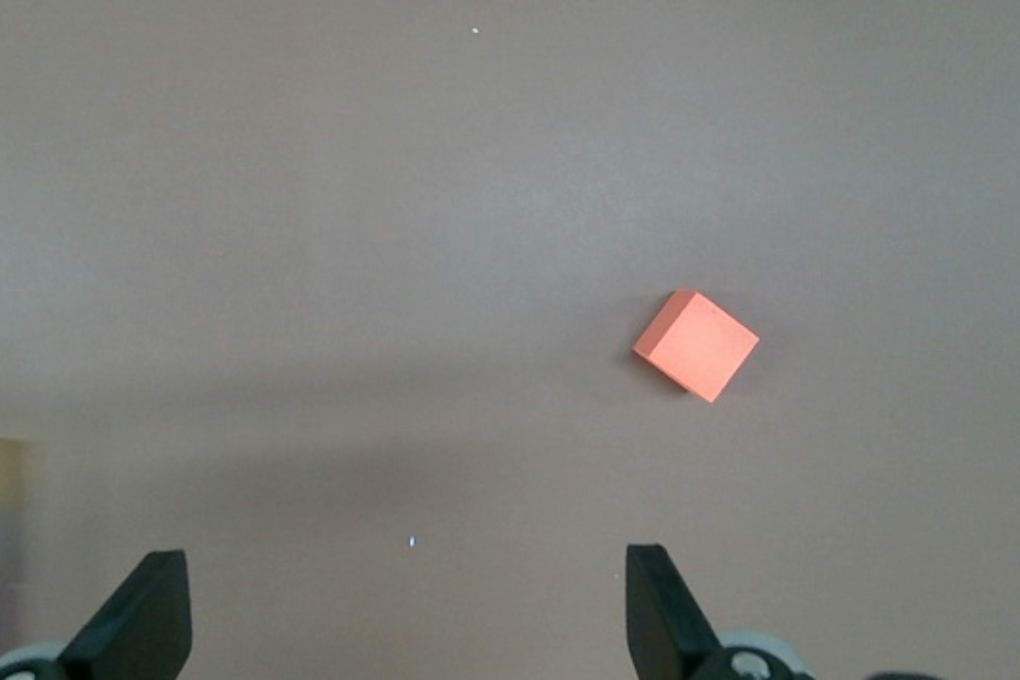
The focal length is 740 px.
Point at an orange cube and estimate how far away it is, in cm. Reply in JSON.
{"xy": [693, 343], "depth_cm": 55.1}
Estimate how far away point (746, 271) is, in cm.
61.0
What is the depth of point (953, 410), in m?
0.605
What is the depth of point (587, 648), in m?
0.618
